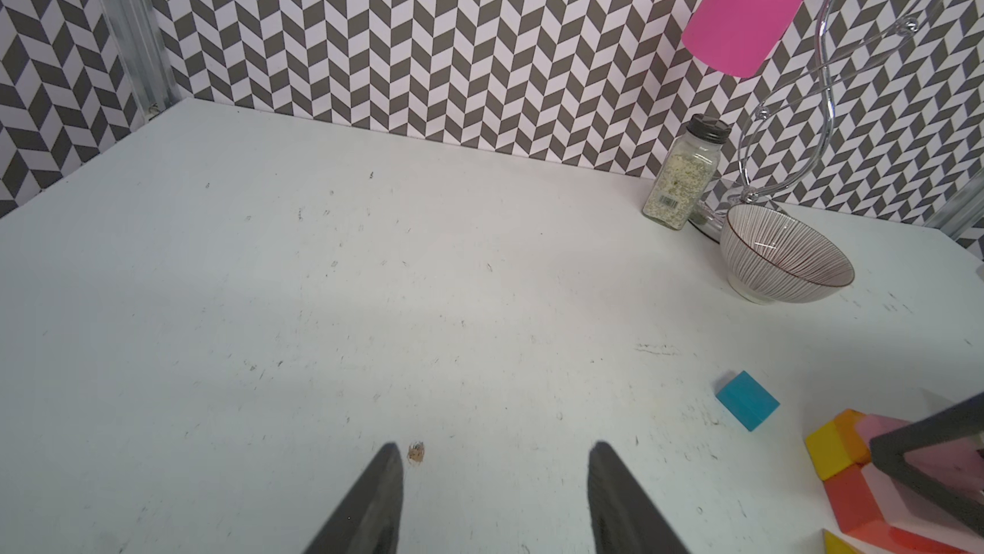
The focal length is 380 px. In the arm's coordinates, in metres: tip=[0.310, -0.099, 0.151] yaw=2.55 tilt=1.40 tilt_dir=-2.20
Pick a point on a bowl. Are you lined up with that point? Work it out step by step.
Bowl: at (759, 276)
Spot straight below the gripper: below the picture
Gap right in the picture ≈ 0.271 m
Gap up in the picture ≈ 0.219 m
Picture right, in the arm's axes = (cos(yaw), sin(yaw)) = (cos(2.55), sin(2.55)) = (-0.830, 0.558)
Picture up, in the arm's axes = (-sin(yaw), cos(yaw)) = (-0.558, -0.830)
Move = gap right × picture right + gap up × picture up = 0.271 × (-0.830, 0.558) + 0.219 × (-0.558, -0.830) = (-0.347, -0.031) m
New position = tip + move = (0.310, -0.099) + (-0.347, -0.031) = (-0.037, -0.130) m
Length of the move = √((-0.347)² + (-0.031)²) = 0.348 m
Lined up (within 0.02 m)? 0.348 ≥ 0.02, so no
